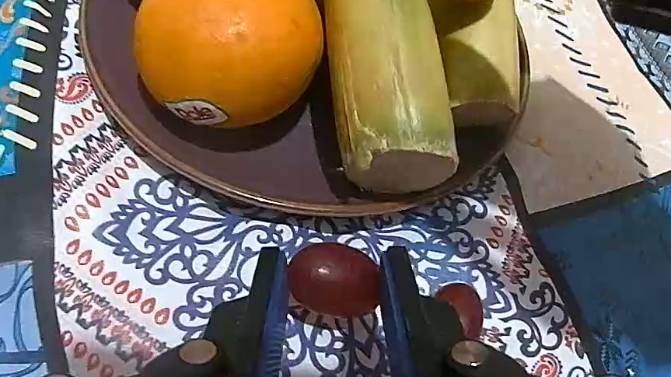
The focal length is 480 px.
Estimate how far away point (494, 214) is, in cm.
17.0
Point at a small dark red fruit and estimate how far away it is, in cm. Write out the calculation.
Pixel: (333, 279)
Edges: (332, 242), (332, 315)
Size in the image = 315 - 242 = 73 px
Real size ≈ 2.0 cm
Depth = focal length · real size / size in the image = 480 · 2.0 / 73 = 13.2 cm
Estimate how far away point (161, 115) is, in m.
0.152
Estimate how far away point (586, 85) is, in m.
0.240
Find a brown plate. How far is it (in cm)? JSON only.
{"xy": [281, 163], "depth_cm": 15.7}
